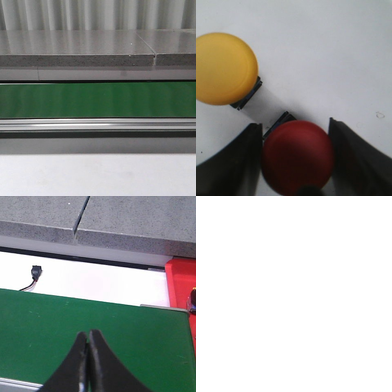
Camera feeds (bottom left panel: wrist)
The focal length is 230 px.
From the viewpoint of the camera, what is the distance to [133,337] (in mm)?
344

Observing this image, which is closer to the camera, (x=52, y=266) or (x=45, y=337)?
(x=45, y=337)

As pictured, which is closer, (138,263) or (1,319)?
(1,319)

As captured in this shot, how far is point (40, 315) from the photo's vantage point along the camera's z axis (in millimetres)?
359

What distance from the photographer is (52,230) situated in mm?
490

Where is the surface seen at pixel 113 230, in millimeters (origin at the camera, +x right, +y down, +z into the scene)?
(33, -134, 485)

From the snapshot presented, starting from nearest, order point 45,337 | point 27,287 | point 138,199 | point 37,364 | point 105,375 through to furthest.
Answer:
point 105,375 → point 37,364 → point 45,337 → point 27,287 → point 138,199

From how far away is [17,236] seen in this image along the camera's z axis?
51.8 cm

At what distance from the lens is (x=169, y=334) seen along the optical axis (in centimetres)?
35.0

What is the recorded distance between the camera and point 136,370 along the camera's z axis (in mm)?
312

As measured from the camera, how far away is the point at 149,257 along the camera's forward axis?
0.53 metres

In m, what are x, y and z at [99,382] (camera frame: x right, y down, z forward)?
(0.000, 0.028, 0.073)

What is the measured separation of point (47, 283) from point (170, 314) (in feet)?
0.88

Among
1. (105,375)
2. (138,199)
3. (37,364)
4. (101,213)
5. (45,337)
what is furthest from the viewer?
(138,199)

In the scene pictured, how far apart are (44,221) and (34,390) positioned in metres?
0.35

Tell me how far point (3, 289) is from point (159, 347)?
26.8 cm

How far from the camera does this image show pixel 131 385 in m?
0.07

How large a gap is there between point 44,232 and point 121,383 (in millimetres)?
473

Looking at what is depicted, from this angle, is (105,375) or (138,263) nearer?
(105,375)

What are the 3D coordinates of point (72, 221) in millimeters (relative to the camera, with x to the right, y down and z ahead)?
(-57, -162, 504)

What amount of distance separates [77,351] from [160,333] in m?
0.28

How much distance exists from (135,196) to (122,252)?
180mm

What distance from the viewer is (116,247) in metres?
0.51
